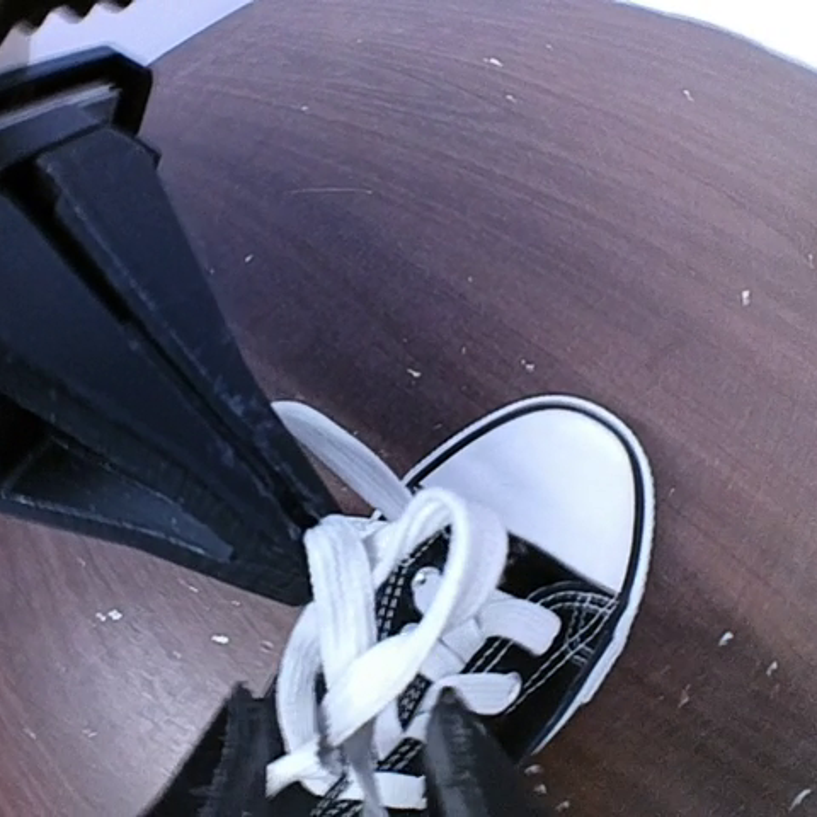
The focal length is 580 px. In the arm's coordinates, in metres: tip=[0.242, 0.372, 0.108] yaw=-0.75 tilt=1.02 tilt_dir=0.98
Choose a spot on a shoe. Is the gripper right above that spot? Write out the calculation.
Shoe: pixel (537, 628)
Where the gripper would land: (389, 721)
Gap right in the image ~ 0.038 m
Gap up in the image ~ 0.019 m
Image right, in the arm's axes = (cos(yaw), sin(yaw)) = (cos(-0.75), sin(-0.75)) = (0.732, -0.682)
Image up, in the arm's axes = (-sin(yaw), cos(yaw)) = (0.682, 0.732)
Move = gap right * image right + gap up * image up = 0.038 * (0.732, -0.682) + 0.019 * (0.682, 0.732) = (0.041, -0.012) m
Goal = tip + move = (0.242, 0.372) + (0.041, -0.012) = (0.283, 0.360) m
Length of the move = sqrt(0.041**2 + (-0.012)**2) = 0.043 m
Lined up (within 0.02 m)? 0.043 >= 0.02, so no
